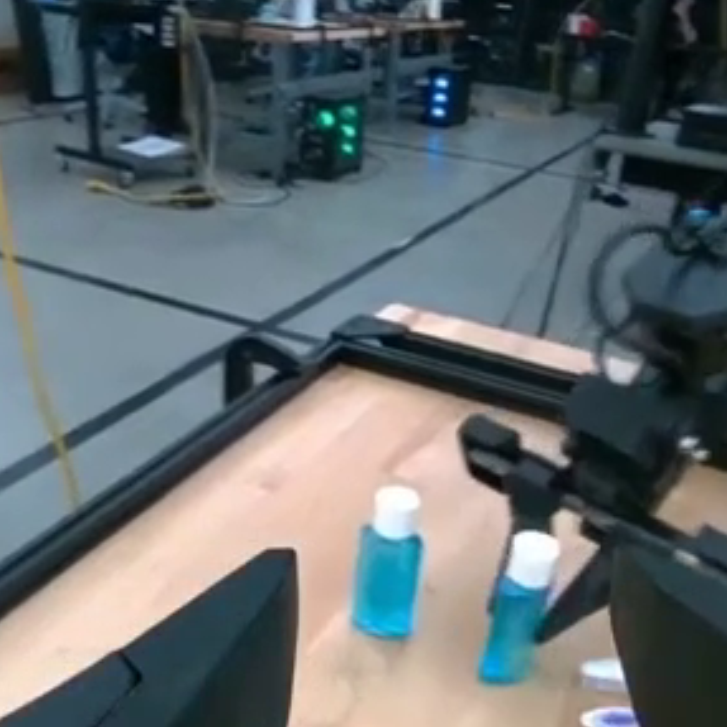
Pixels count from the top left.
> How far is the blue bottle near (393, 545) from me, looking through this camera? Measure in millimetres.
440
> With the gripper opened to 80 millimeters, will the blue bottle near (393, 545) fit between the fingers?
Yes
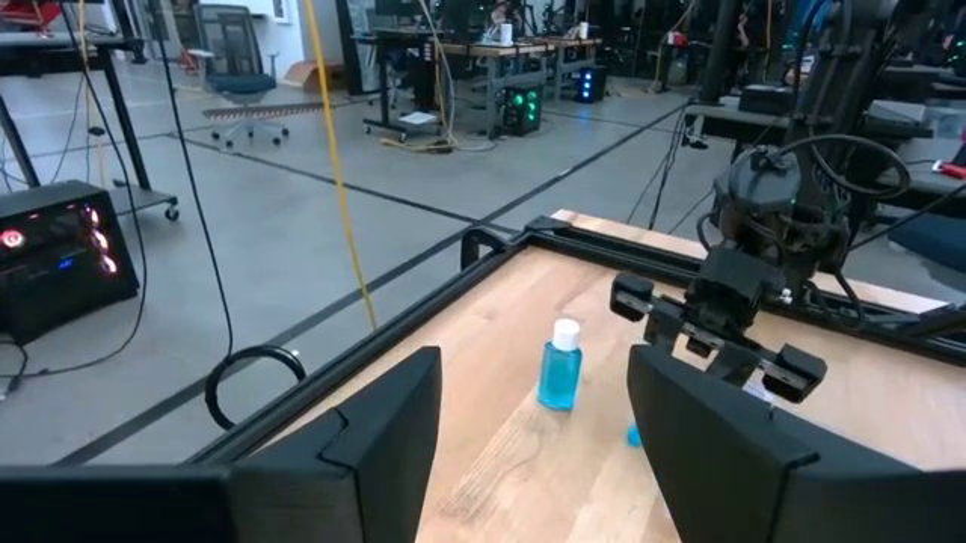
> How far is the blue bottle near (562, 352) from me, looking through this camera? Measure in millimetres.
437
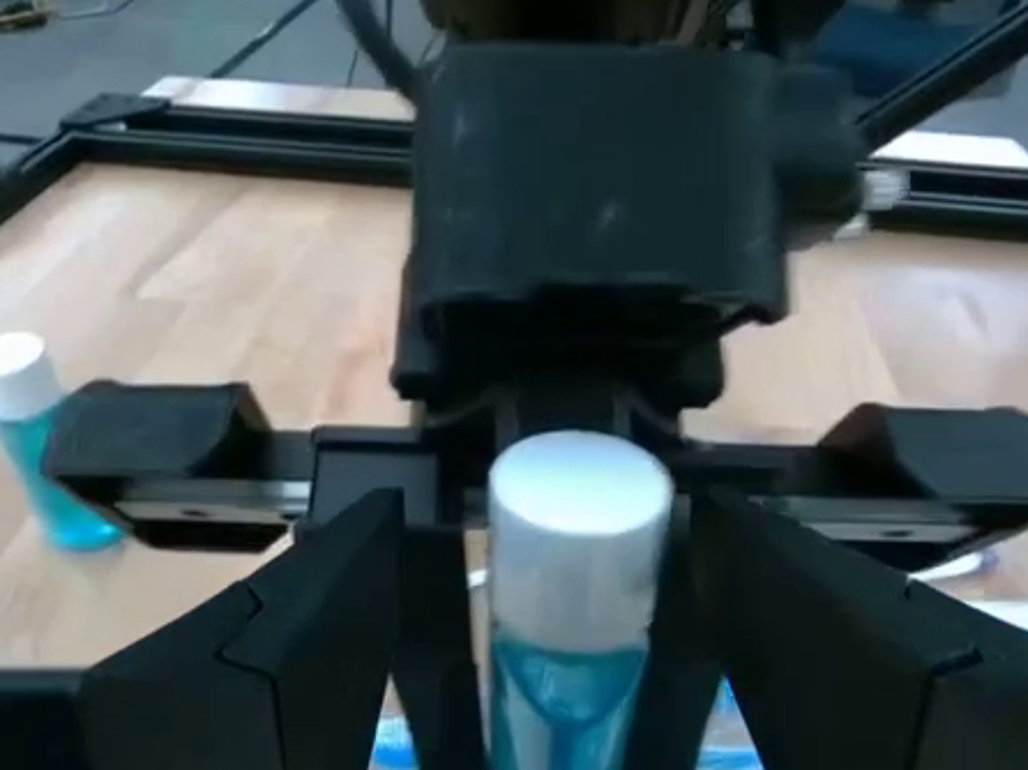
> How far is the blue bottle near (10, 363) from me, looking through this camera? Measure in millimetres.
235
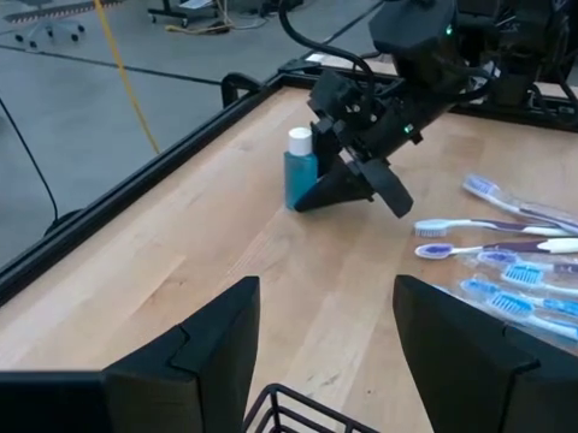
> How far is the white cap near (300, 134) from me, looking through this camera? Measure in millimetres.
372
